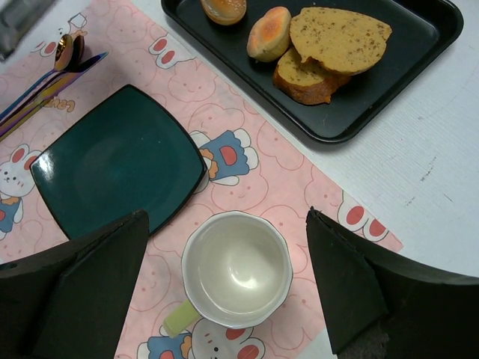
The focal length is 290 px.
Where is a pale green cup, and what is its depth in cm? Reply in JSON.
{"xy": [236, 270], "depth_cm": 31.0}
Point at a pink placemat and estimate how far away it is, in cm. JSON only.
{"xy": [284, 172], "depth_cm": 34.2}
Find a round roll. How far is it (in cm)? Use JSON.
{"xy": [269, 34], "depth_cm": 34.1}
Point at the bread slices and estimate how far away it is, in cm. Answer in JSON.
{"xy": [340, 37], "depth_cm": 32.5}
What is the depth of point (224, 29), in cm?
40.8
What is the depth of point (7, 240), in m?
0.371
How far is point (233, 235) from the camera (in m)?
0.273
